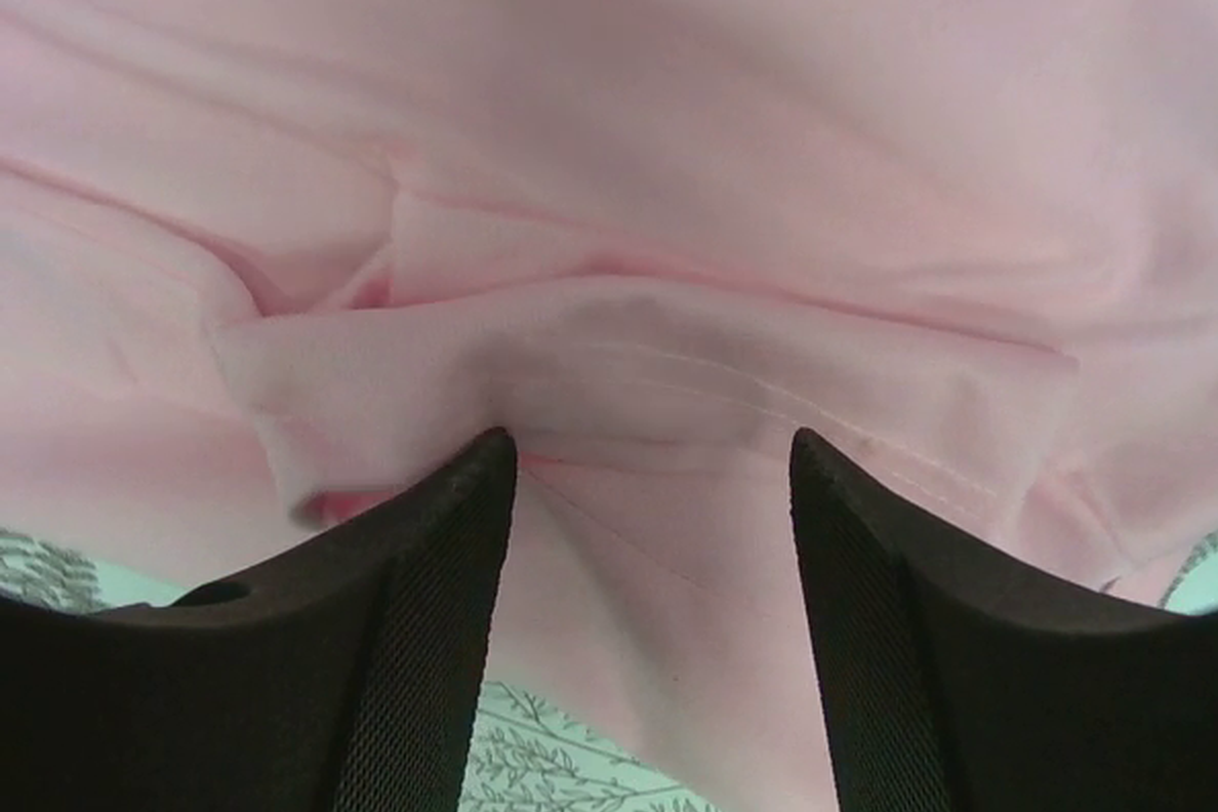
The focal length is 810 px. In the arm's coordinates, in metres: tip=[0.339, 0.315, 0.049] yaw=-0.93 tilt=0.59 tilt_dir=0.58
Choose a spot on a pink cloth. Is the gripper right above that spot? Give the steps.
Pink cloth: pixel (648, 160)
Where the gripper would land: (646, 406)
Offset right in the image ~ 0.001 m
Offset up in the image ~ 0.050 m
Image right, in the arm's axes = (cos(yaw), sin(yaw)) = (cos(-0.93), sin(-0.93)) = (0.598, -0.802)
Image up, in the arm's axes = (-sin(yaw), cos(yaw)) = (0.802, 0.598)
Move = offset right * image right + offset up * image up = 0.001 * (0.598, -0.802) + 0.050 * (0.802, 0.598) = (0.041, 0.029) m
Target = tip + move = (0.339, 0.315) + (0.041, 0.029) = (0.380, 0.344) m
Distance to move = sqrt(0.041**2 + 0.029**2) = 0.050 m
Lined up (within 0.02 m)? 0.050 >= 0.02, so no
